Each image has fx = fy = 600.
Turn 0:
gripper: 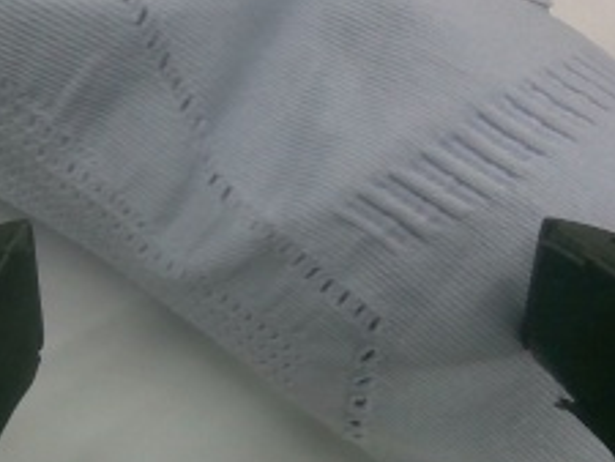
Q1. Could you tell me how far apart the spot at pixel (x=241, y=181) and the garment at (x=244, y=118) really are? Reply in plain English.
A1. They're about 0.014 m apart.

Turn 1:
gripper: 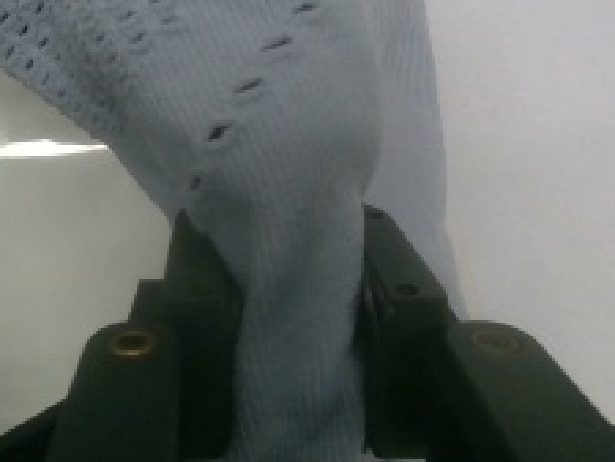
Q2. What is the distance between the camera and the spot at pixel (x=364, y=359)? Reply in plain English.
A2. 0.089 m from the camera.

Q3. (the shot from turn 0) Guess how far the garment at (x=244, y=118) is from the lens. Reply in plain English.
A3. About 0.096 m from the camera.

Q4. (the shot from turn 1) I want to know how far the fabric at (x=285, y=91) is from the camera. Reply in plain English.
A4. About 0.083 m from the camera.

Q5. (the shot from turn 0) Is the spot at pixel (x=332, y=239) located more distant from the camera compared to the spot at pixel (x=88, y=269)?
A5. No

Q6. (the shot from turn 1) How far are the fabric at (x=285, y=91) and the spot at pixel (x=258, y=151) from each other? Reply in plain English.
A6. Somewhere around 0.009 m.

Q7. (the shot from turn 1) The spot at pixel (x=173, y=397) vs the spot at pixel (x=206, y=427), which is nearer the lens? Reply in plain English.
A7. Going with the spot at pixel (x=173, y=397).

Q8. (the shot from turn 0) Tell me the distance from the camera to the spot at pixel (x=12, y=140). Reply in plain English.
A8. The camera is 0.092 m from the spot at pixel (x=12, y=140).

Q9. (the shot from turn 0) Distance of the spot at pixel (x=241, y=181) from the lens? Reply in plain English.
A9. Estimated at 0.106 m.

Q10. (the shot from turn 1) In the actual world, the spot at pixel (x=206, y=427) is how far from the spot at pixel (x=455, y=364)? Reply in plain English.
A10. Roughly 0.035 m in a straight line.

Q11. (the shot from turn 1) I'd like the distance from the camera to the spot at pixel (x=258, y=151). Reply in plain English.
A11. The depth is 0.083 m.

